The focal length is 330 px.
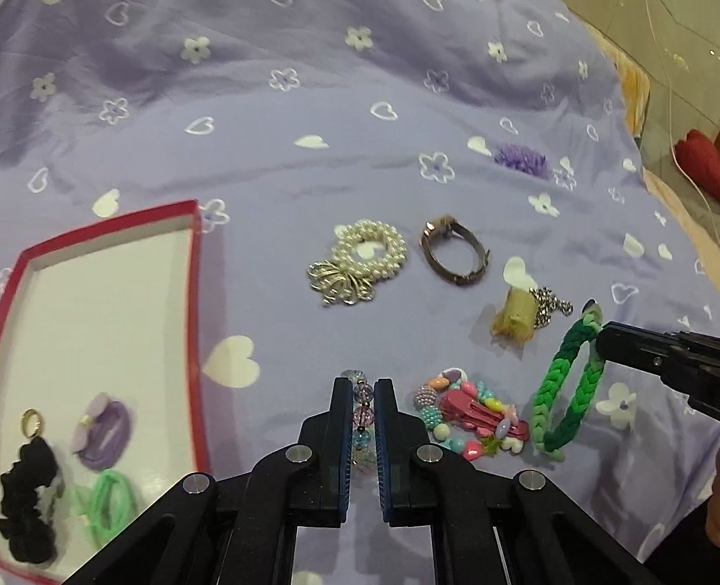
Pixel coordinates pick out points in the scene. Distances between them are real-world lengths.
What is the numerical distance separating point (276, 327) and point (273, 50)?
416 millimetres

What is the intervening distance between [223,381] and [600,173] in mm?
753

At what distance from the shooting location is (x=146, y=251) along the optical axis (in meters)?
0.25

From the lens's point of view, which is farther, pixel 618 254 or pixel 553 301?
pixel 618 254

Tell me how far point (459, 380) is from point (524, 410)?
0.169ft

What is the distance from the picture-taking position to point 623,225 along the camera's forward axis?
1.188ft

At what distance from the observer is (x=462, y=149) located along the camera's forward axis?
0.42 m

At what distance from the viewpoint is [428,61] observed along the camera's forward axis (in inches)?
17.29

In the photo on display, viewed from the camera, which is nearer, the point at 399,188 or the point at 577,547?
the point at 577,547

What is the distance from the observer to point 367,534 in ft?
0.45

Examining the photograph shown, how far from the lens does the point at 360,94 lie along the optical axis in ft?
1.40

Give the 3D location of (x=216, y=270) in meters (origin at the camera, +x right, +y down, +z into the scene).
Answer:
(-0.111, -0.018, 0.244)

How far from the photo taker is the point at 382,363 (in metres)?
0.21

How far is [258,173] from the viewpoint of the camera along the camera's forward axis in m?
0.31

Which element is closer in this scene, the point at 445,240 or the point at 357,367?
the point at 357,367

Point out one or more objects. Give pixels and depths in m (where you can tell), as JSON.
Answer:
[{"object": "watch", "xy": [456, 259], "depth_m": 0.278}, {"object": "red-rimmed tray", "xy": [194, 326]}, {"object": "purple tie", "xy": [104, 429]}, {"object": "silver chain", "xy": [552, 303]}, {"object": "black scrunchie", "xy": [30, 500]}, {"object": "green tie", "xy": [110, 500]}]

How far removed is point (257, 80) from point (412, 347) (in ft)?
1.35

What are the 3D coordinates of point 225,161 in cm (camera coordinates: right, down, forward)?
(-14.2, -14.0, 31.9)
